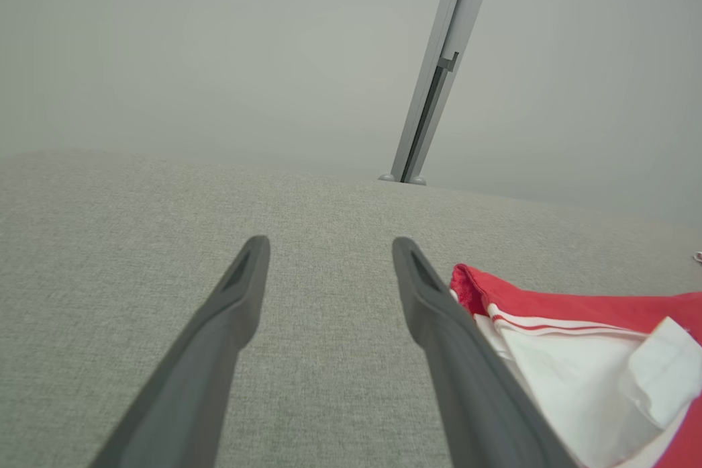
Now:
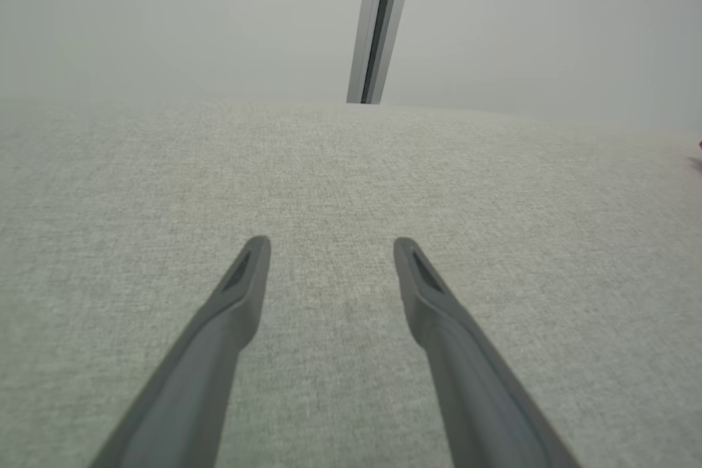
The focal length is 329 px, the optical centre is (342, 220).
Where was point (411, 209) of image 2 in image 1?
[438, 269]
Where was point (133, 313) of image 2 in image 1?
[280, 308]
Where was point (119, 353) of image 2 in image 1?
[276, 327]
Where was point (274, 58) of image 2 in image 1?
[339, 135]
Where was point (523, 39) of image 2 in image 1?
[549, 134]
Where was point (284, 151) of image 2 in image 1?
[355, 220]
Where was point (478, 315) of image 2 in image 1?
hidden
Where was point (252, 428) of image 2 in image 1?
[345, 372]
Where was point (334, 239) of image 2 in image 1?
[388, 282]
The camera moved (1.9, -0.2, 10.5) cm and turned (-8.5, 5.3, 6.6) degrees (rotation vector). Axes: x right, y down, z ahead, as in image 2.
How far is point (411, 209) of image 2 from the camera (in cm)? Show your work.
Match in image 1: (438, 269)
Lens distortion: small
Corrected for the turn = (438, 269) rotated by (8.5, -5.3, -6.6) degrees = (407, 210)
Disparity in x = 407 - 411 = -4 px, too small to triangulate
Depth ≈ 18.3 cm
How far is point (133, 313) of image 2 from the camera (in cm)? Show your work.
Match in image 1: (280, 308)
Lens distortion: small
Corrected for the turn = (280, 308) rotated by (8.5, -5.3, -6.6) degrees = (258, 267)
Disparity in x = 258 - 133 = 125 px
Pixels from centre = 258 - 342 = -84 px
Depth = (focal length * move right - pixels from centre * move ahead) / disparity = (329 * 1.9 - (-84) * 10.5) / 125 = (625.1 - (-882)) / 125 = 1507.1 / 125 = 12.1 cm
